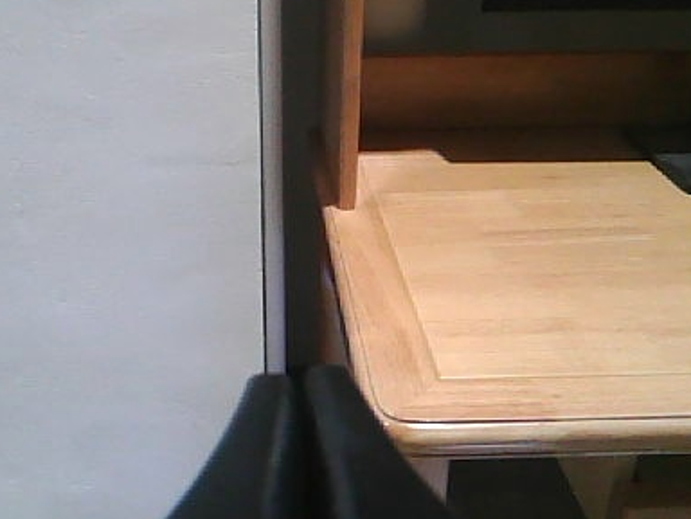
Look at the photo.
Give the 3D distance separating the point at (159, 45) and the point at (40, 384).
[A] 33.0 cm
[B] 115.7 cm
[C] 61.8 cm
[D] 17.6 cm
A
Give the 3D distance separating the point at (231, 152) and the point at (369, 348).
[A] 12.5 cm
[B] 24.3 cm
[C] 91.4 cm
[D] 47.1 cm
B
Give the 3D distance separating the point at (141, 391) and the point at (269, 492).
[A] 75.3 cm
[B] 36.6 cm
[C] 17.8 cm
A
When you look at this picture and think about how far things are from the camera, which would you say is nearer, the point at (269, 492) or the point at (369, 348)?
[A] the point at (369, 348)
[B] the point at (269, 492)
B
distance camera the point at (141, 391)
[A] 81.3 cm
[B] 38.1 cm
A
